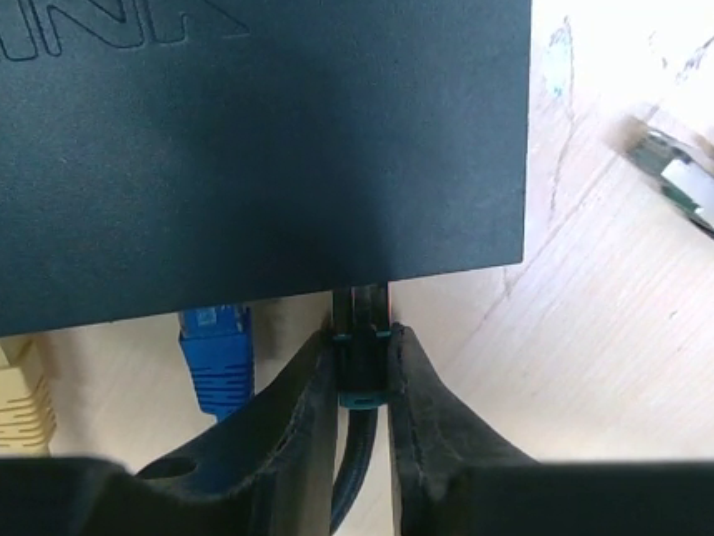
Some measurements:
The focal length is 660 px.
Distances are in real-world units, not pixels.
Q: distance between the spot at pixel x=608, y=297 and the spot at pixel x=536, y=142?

Approximately 1.8 in

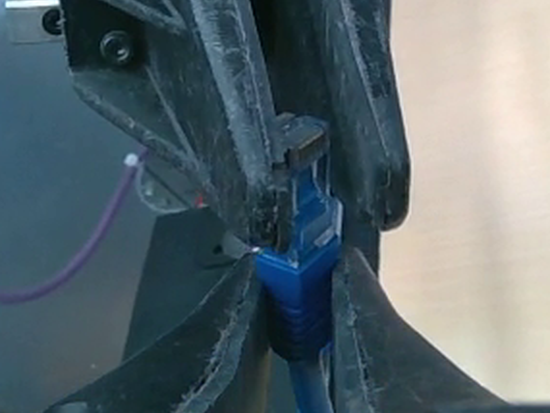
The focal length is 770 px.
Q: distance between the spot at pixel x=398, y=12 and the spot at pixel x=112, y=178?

Approximately 9.0 in

